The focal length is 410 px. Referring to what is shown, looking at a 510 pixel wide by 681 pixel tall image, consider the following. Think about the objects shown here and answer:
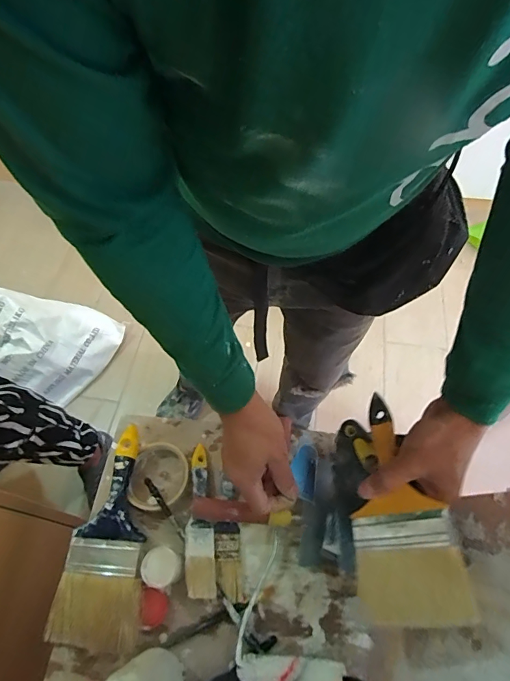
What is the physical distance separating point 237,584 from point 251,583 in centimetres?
1.8

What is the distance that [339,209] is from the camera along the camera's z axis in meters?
0.307

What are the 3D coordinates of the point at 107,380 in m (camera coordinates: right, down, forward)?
(-0.460, 0.124, 1.270)

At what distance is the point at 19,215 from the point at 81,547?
53.72 inches

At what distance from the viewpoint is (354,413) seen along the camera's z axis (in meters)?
1.198

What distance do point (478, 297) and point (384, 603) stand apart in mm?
298

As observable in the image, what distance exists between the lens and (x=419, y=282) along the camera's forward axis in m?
0.515

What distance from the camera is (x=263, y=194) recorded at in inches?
11.79

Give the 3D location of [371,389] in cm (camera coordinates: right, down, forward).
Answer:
(35.0, 14.6, 123.1)

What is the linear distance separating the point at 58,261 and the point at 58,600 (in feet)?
3.892

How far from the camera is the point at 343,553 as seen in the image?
16.87 inches

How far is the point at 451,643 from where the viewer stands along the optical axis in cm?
39.4

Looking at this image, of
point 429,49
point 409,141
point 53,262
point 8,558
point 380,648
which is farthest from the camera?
point 53,262

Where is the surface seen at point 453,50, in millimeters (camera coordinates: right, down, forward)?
(90, -132, 186)

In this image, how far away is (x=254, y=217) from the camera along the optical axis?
1.114 feet

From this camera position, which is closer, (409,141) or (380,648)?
(409,141)

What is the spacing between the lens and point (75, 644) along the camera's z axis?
0.452 meters

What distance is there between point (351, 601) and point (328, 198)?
45.4 centimetres

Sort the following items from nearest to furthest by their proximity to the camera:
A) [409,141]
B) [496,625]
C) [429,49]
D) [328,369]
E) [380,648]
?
[429,49] → [409,141] → [496,625] → [380,648] → [328,369]

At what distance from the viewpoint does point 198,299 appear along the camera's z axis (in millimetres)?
387

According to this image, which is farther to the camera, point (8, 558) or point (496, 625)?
point (8, 558)

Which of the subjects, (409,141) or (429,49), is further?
(409,141)

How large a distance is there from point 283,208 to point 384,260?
0.195 m
